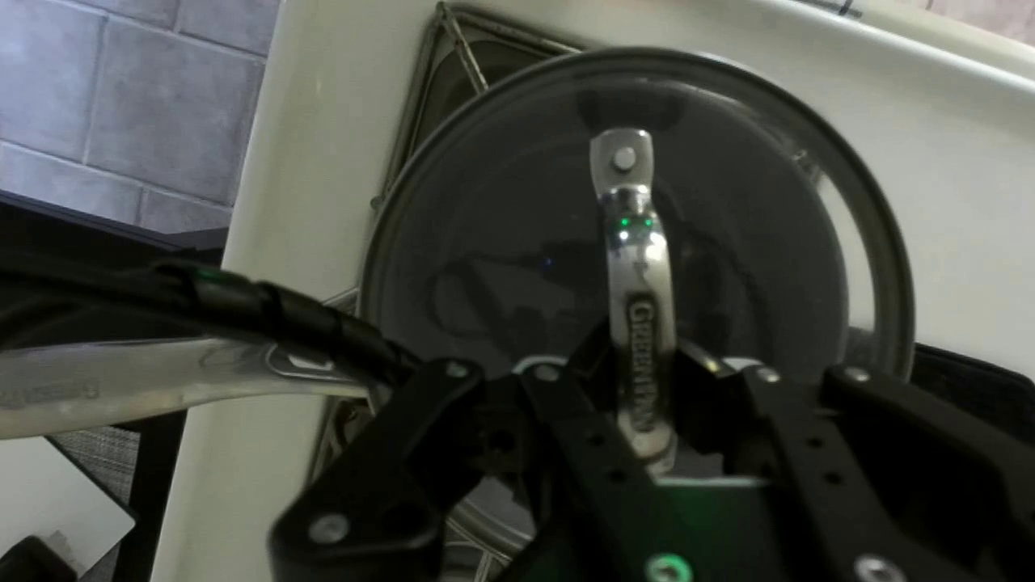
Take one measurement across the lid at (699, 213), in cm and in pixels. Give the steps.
True size ≈ 16.1 cm
Edges: (381, 211), (890, 215)
Apparent size = √((890 - 381)² + (215 - 211)²) = 509 px
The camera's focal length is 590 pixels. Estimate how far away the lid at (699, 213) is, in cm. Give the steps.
Distance from the camera = focal length × true size / apparent size = 590 × 16.1 / 509 = 18.7 cm
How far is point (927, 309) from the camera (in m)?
0.33
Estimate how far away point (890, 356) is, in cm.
19.0
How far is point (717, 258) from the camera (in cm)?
19.1
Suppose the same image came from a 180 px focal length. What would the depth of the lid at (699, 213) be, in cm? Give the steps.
Distance from the camera = focal length × true size / apparent size = 180 × 16.1 / 509 = 5.7 cm
